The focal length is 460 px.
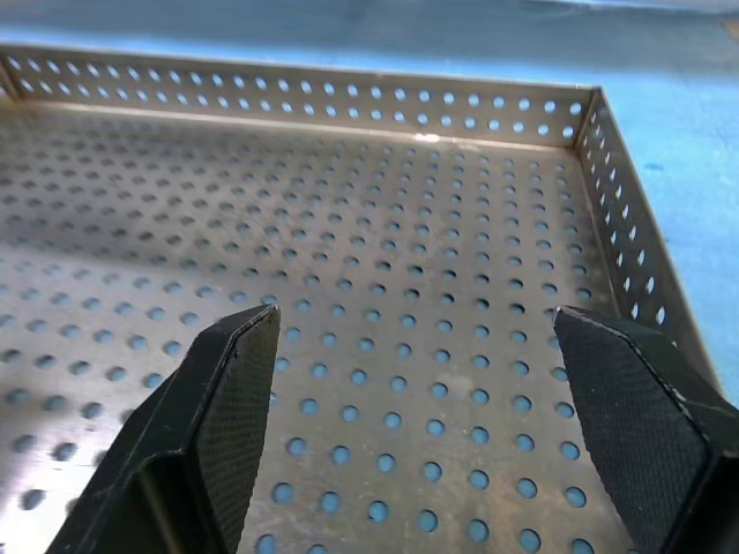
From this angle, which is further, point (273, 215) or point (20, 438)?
point (273, 215)

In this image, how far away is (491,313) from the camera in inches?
7.70

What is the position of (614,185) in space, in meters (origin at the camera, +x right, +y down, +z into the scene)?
(0.121, -0.047, 0.218)

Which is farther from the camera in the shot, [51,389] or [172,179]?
[172,179]

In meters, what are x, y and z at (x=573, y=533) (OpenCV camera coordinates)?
(0.063, 0.075, 0.136)

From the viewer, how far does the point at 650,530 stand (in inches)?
2.63

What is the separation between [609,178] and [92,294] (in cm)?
24.9

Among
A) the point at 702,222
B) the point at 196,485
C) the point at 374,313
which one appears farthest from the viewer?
the point at 702,222

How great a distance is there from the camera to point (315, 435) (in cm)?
15.7

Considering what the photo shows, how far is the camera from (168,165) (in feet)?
0.90

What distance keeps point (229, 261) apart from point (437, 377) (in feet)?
0.36

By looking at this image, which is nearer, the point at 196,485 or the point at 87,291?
the point at 196,485

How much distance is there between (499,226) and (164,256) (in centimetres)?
16.6

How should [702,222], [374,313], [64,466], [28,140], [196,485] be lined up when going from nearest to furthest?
1. [196,485]
2. [64,466]
3. [374,313]
4. [702,222]
5. [28,140]

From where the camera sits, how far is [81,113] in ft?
1.04

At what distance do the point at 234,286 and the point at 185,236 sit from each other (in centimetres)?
4.8

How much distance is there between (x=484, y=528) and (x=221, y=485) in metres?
0.10

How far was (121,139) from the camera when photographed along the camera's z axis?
296 millimetres

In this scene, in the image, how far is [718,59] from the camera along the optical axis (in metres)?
0.39

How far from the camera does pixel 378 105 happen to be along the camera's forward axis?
11.37 inches

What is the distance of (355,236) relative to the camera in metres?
0.23

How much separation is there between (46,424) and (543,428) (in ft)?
0.57

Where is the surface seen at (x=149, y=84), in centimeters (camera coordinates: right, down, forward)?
(-14.4, -13.4, 30.8)
